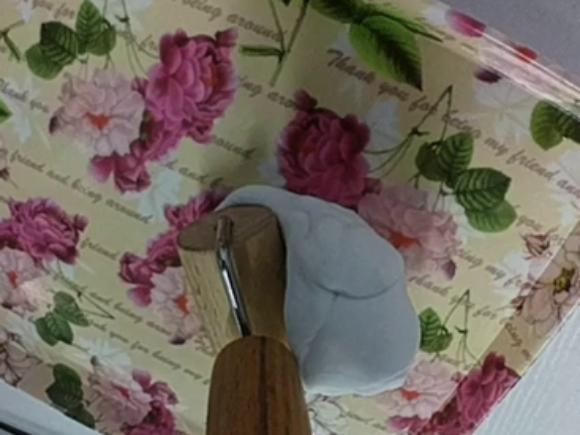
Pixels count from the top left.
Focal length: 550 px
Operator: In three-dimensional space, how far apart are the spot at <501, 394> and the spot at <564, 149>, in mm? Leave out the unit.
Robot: 87
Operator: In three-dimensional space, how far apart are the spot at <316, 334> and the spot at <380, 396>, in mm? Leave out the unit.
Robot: 64
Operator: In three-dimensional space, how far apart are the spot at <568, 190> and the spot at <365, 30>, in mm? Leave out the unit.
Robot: 73
